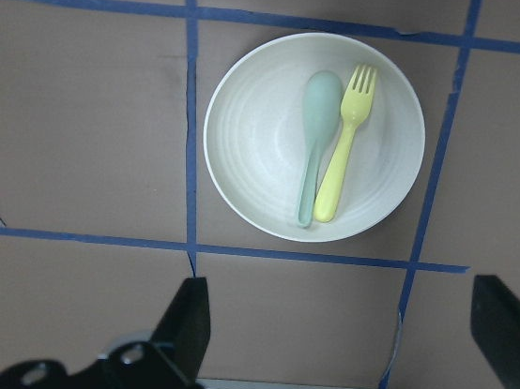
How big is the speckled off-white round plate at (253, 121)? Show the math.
Actual size ~ 19.7 cm
Edge pixels: (204, 137), (424, 137)
Apparent size = 424 - 204 = 220 px
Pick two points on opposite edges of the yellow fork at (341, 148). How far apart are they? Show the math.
Actual size ~ 15.3 cm
Edge pixels: (318, 219), (369, 66)
Apparent size = sqrt((369 - 318)**2 + (219 - 66)**2) = 161 px
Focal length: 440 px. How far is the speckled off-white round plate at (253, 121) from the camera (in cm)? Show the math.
Depth = focal length * actual size / apparent size = 440 * 19.7 / 220 = 39.4 cm
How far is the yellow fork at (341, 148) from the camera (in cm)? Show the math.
Depth = focal length * actual size / apparent size = 440 * 15.3 / 161 = 41.8 cm
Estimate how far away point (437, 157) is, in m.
0.430
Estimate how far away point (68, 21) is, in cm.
36.9
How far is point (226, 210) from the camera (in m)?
0.447
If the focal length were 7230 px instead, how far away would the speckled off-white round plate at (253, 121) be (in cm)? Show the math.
Depth = focal length * actual size / apparent size = 7230 * 19.7 / 220 = 647.4 cm
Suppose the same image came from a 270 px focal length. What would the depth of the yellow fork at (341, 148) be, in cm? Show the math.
Depth = focal length * actual size / apparent size = 270 * 15.3 / 161 = 25.7 cm
